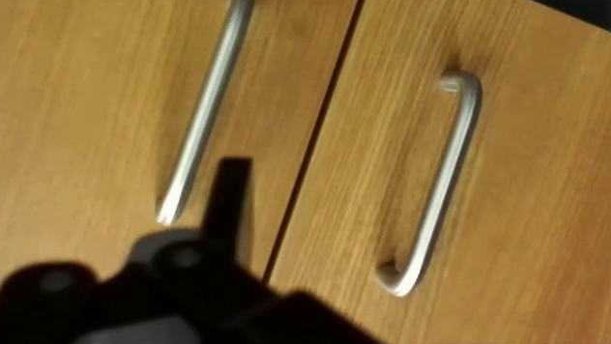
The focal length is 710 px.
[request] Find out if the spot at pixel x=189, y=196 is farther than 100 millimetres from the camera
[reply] yes
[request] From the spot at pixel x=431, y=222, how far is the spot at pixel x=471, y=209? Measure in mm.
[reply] 46 millimetres
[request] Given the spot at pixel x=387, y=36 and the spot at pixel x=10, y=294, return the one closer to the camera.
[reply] the spot at pixel x=10, y=294
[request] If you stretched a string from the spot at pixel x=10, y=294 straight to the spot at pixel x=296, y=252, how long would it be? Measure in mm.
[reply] 222 millimetres
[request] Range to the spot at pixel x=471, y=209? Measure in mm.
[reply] 337 millimetres
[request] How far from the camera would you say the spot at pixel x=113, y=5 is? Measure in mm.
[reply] 296 millimetres
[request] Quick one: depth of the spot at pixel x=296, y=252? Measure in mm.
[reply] 323 millimetres
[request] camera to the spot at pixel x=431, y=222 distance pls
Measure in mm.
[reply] 299 millimetres
